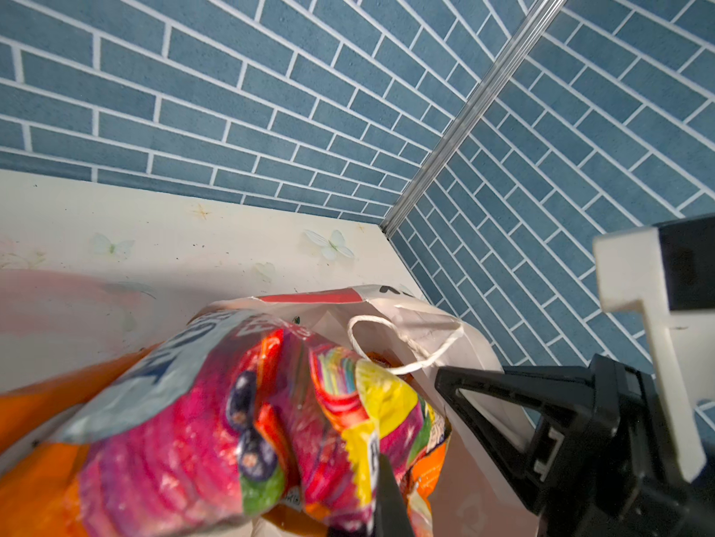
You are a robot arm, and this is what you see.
Tell me the distance from the camera to the surface at (23, 337). Answer: 28.0 cm.
Tell me the distance from the camera to the surface at (286, 132). Answer: 53.6 cm.
Tell me the distance from the camera to the surface at (73, 307). Answer: 31.7 cm.
Tell me the distance from the camera to the surface at (601, 259). Answer: 11.6 cm.
Tell me the distance from the camera to the surface at (472, 155). Answer: 72.4 cm.
Tell me the distance from the camera to the surface at (185, 198). Answer: 49.6 cm.
